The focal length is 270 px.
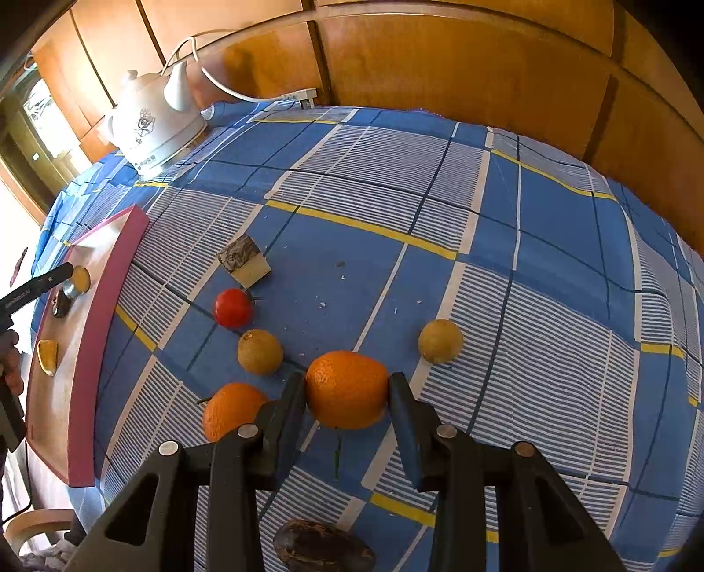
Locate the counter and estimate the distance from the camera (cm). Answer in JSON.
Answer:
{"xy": [550, 220], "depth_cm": 17.2}

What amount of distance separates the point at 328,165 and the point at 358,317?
0.527 ft

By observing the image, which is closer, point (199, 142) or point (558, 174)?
point (558, 174)

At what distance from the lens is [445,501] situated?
1.99 inches

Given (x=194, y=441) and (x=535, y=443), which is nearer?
(x=535, y=443)

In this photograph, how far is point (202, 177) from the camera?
0.260 metres

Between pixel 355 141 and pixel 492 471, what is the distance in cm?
29.4

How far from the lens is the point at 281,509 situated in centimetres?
11.3

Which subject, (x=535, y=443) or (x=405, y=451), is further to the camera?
(x=535, y=443)

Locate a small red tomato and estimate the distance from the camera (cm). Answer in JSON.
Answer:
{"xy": [232, 308], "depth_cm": 15.4}

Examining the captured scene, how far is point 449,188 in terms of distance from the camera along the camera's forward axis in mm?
199

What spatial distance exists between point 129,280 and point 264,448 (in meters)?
0.246

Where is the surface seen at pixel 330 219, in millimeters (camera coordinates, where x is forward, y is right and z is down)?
(200, -12, -67)

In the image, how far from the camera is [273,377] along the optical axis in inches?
5.94

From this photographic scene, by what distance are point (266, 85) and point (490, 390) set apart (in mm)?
508

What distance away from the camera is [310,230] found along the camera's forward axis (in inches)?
7.77

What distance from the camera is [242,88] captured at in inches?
13.36

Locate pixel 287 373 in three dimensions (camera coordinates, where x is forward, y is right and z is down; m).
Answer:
(0.151, -0.034, 0.038)

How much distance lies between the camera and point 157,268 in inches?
8.15
